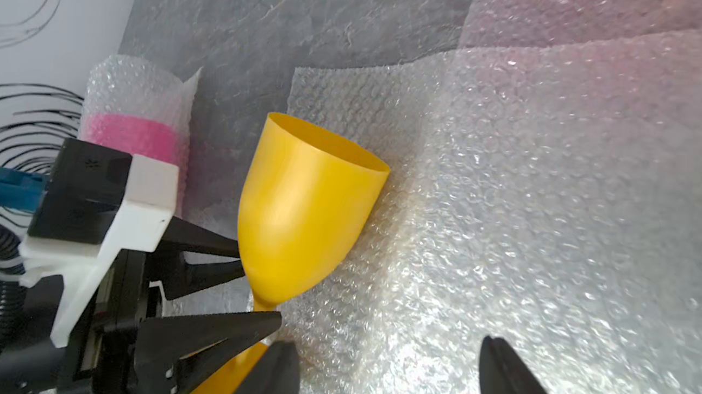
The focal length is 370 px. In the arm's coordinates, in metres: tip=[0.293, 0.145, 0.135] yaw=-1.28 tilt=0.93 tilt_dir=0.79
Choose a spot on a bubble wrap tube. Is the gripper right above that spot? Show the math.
Bubble wrap tube: at (131, 106)
Spot straight below the gripper: (514, 320)
Offset right in the picture ≈ -0.352 m
Offset up in the picture ≈ 0.173 m
Picture right, in the arm's axes = (cos(yaw), sin(yaw)) = (cos(-1.28), sin(-1.28)) = (0.287, -0.958)
Picture up, in the arm's axes = (-sin(yaw), cos(yaw)) = (0.958, 0.287)
Move = offset right · picture right + offset up · picture up = -0.352 · (0.287, -0.958) + 0.173 · (0.958, 0.287) = (0.065, 0.387) m
Target = tip + move = (0.293, 0.145) + (0.065, 0.387) = (0.358, 0.532) m
Distance to move = √(0.065² + 0.387²) = 0.392 m
Lined up (within 0.02 m)? 0.392 ≥ 0.02, so no
